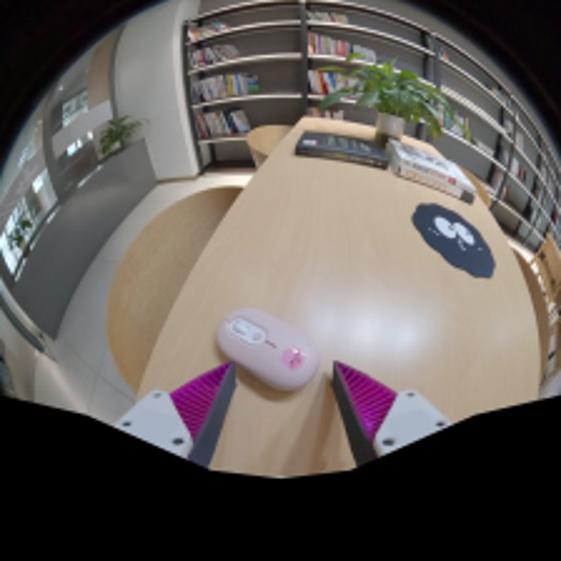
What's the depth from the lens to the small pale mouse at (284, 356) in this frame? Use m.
That's 0.177 meters.

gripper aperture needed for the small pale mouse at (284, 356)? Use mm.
Roughly 53 millimeters.

